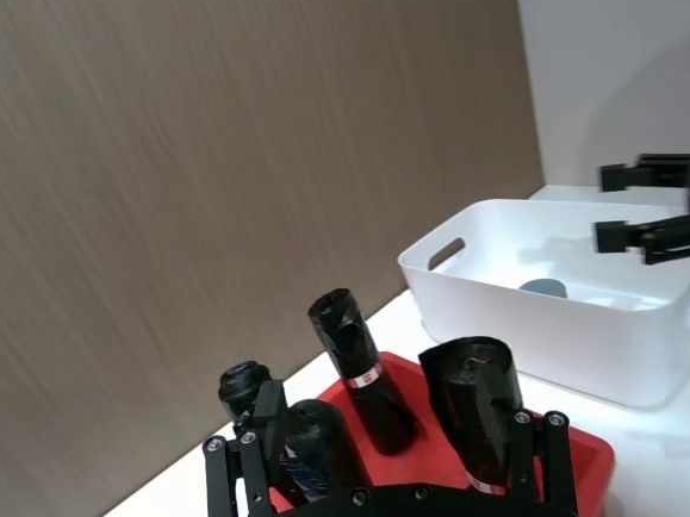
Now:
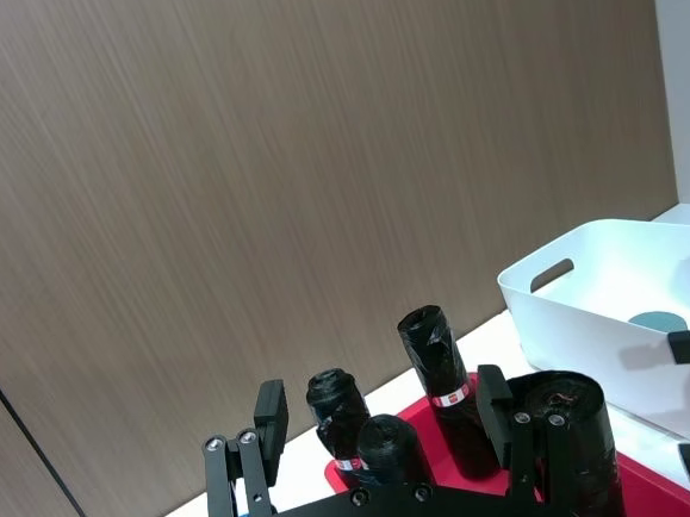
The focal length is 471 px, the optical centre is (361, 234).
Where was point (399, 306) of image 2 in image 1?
[303, 294]
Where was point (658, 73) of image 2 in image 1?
[526, 66]
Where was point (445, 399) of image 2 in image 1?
[359, 380]
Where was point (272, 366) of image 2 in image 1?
[171, 368]
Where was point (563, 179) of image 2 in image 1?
[450, 163]
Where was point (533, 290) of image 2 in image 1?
[431, 268]
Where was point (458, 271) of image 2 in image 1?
[359, 255]
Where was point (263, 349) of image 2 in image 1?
[161, 351]
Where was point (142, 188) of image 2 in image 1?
[1, 179]
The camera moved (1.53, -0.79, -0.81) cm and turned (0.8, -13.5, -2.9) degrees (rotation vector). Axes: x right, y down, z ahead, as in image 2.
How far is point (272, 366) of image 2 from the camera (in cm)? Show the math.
In image 1: (171, 368)
Lens distortion: small
With the camera's turn undone = (171, 368) rotated by (-0.8, 13.5, 2.9) degrees = (284, 360)
Shift in x = 284 - 272 = 12 px
Pixels from centre = 284 - 361 = -77 px
Depth = (focal length · move right - pixels from centre · move ahead) / shift = (471 · 1.53 - (-77) · (-0.81)) / 12 = (720.63 - 62.37) / 12 = 658.26 / 12 = 54.9 cm
